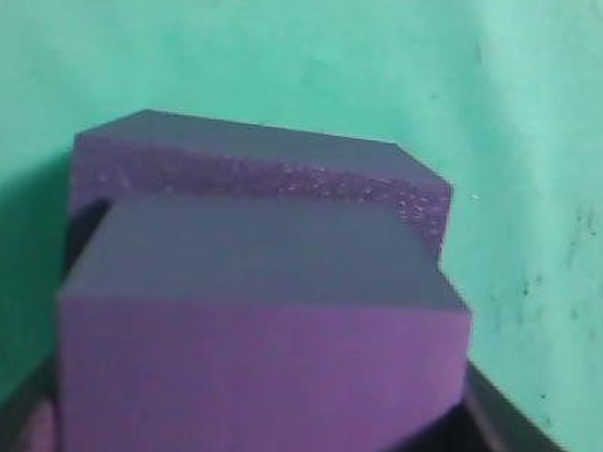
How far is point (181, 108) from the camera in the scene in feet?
0.749

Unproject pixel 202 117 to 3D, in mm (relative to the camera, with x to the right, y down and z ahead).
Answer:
(-31, -34, 225)

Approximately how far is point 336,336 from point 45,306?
6.47 inches

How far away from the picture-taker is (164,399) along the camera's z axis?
0.105 meters

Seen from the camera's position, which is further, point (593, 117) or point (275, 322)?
point (593, 117)

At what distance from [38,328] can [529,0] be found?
18.8cm

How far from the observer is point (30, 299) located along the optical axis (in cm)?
24.1

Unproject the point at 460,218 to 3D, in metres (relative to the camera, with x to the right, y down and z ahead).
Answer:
(0.051, -0.002, 0.238)

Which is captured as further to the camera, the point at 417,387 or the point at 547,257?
the point at 547,257

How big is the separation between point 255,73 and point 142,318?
0.456ft

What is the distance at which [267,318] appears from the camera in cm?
10.4

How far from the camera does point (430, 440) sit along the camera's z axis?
98mm

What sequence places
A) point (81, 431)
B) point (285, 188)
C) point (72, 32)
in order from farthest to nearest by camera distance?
1. point (72, 32)
2. point (285, 188)
3. point (81, 431)

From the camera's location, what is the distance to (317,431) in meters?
0.108

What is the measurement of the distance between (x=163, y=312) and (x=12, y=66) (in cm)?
15.5

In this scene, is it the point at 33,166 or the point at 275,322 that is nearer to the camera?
the point at 275,322

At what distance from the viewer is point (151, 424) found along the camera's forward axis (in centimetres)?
10.6

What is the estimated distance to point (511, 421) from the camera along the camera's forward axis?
0.097 m

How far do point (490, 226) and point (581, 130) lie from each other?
0.040 m

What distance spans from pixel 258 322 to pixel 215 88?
13.8 centimetres

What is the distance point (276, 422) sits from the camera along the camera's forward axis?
10.7 centimetres

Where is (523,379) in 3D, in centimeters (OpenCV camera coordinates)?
(7.3, 5.1, 25.0)

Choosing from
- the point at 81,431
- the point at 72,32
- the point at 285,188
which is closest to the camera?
the point at 81,431
